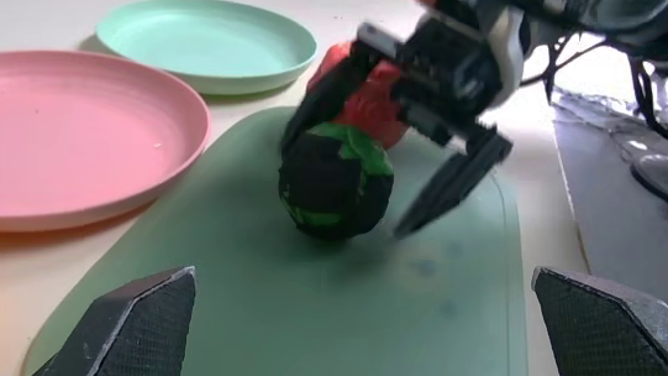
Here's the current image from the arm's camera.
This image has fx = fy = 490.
How far should the jaws open to grab the green-and-black ball @ (336, 171)? Round it. Reply in plain English.
Something like 0.06 metres.
Work out which of the green-and-black ball @ (336, 171) and the mint green plate @ (231, 48) is closer to the camera. Reply in plain English.
That's the green-and-black ball.
